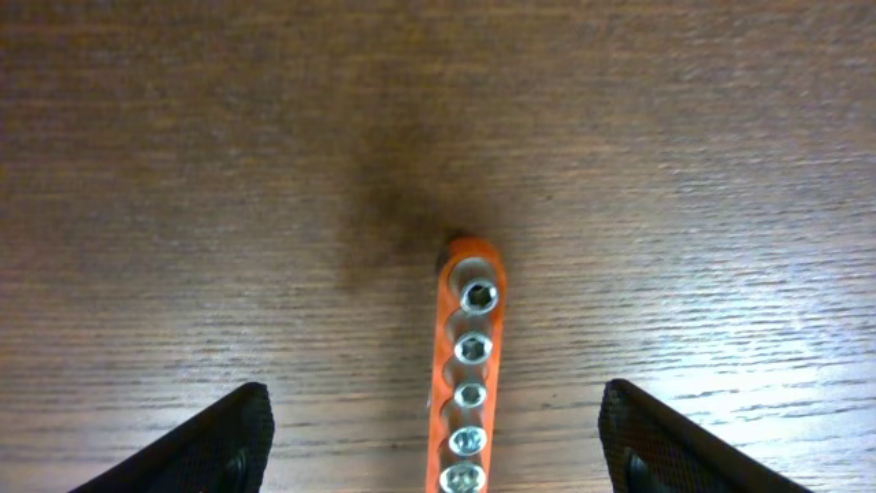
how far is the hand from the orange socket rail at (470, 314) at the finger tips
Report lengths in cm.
That's about 2.1 cm.
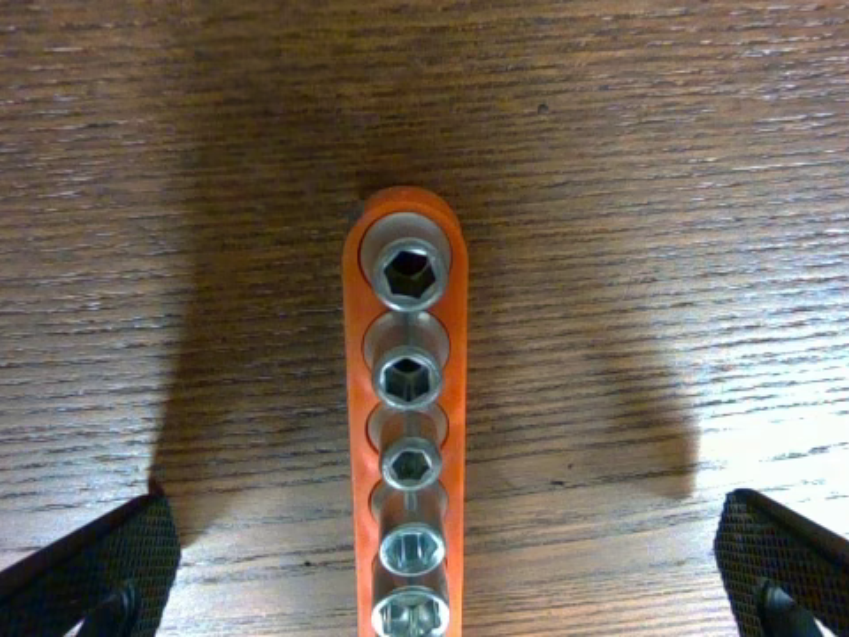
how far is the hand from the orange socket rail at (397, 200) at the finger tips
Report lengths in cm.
That's about 5.4 cm.
